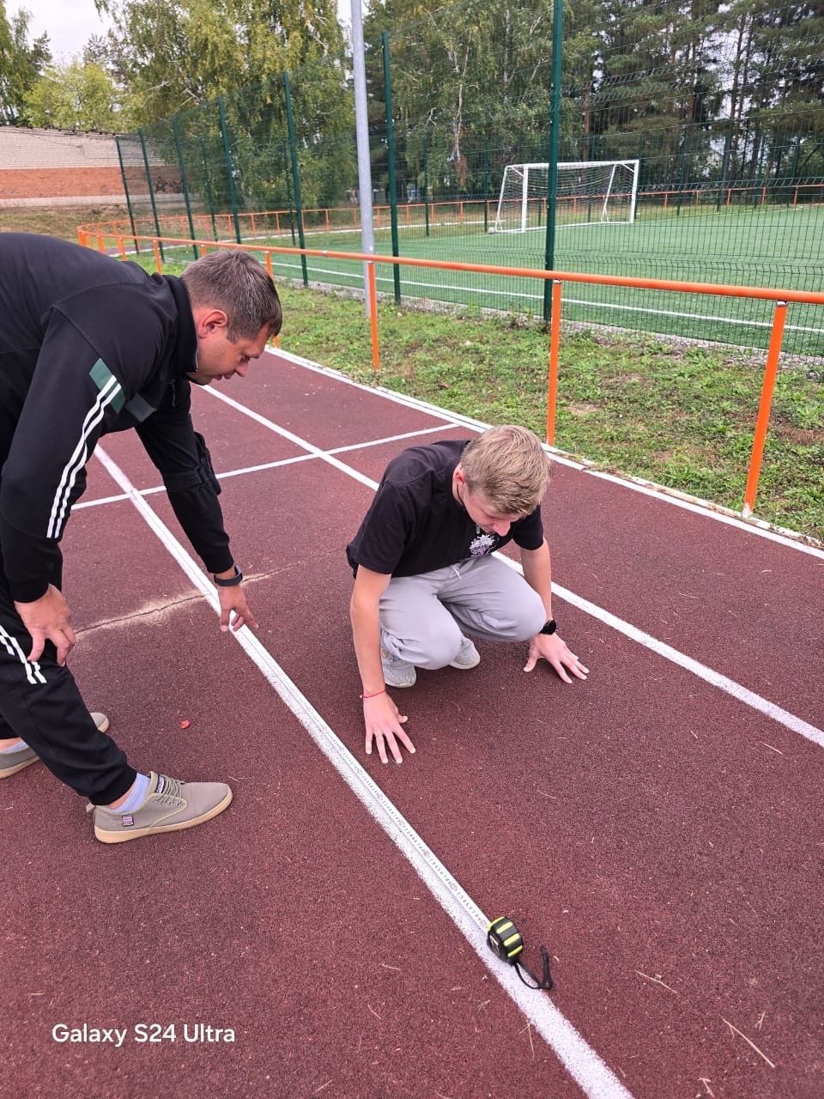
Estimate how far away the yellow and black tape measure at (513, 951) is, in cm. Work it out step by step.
Edges: (490, 922), (553, 986)
Actual size ≈ 23.2 cm
Apparent size = √((553 − 490)² + (986 − 922)²) = 90 px
Focal length ≈ 730 px
Depth = focal length × actual size / apparent size = 730 × 23.2 / 90 = 188.2 cm
